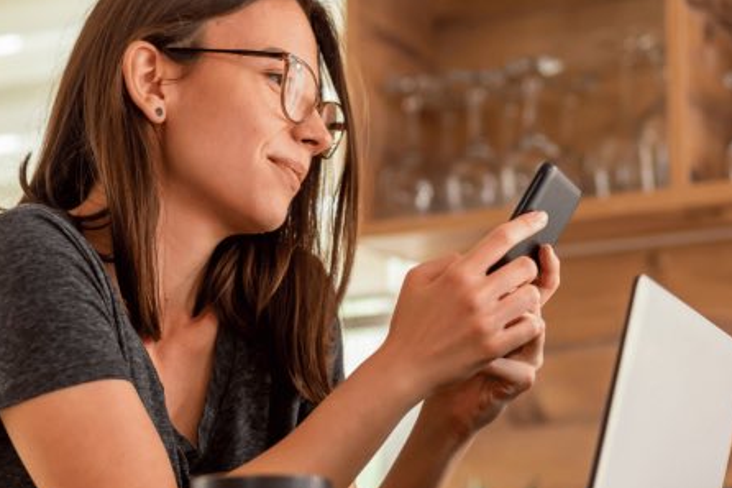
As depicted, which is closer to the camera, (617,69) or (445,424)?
(445,424)

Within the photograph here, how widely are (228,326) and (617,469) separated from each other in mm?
631

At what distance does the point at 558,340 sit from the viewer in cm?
312

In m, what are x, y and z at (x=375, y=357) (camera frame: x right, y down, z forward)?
(0.01, 0.09, 1.43)

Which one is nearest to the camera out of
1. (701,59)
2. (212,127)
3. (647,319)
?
(647,319)

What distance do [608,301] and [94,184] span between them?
1465 millimetres

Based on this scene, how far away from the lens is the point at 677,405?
1.41m

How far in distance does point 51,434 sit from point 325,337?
1.77 feet

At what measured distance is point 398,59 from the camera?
3.19 m

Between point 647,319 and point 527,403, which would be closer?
point 647,319

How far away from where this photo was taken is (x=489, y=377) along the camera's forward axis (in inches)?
59.8

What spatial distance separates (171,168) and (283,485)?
0.73 metres

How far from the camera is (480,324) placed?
1.40 meters

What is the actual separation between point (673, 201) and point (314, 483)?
1752 millimetres

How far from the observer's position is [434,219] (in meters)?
2.96

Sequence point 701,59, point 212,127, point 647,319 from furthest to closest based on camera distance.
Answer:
point 701,59
point 212,127
point 647,319

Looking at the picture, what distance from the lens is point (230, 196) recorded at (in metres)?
1.74

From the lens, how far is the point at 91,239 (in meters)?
1.73

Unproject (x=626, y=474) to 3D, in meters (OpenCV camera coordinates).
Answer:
(0.18, 0.16, 1.31)

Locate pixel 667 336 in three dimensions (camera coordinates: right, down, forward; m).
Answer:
(0.22, 0.07, 1.37)

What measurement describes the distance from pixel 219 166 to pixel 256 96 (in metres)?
0.08

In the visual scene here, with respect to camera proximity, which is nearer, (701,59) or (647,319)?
(647,319)

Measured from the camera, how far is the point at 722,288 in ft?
9.86
